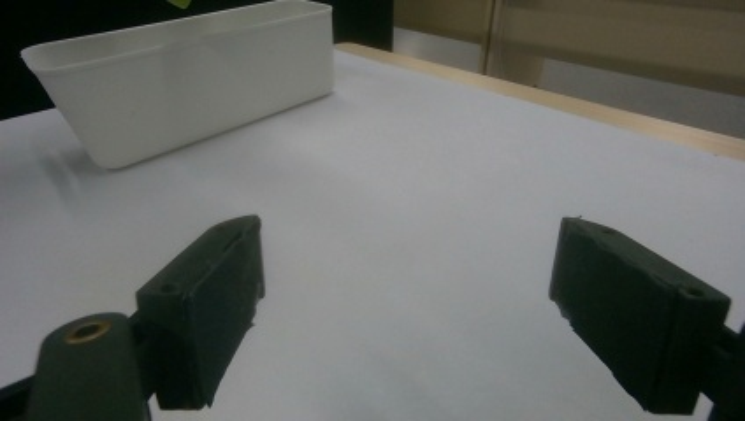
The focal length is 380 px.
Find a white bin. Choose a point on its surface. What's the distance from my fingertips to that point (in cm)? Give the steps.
Where the fingertips would meet: pixel (402, 232), depth ~ 11.2 cm
White bin: pixel (157, 85), depth ~ 34.7 cm
Ahead = object depth - fingertip depth = 34.7 - 11.2 = 23.5 cm
Right of the fingertips ~ -20.5 cm
Down from the fingertips ~ -12.1 cm
Total distance = sqrt(ahead**2 + right**2 + down**2) = sqrt(23.5**2 + (-20.5)**2 + (-12.1)**2) = 33.5 cm
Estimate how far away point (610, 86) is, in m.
1.545
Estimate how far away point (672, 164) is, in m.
0.331
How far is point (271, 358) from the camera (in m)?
0.206
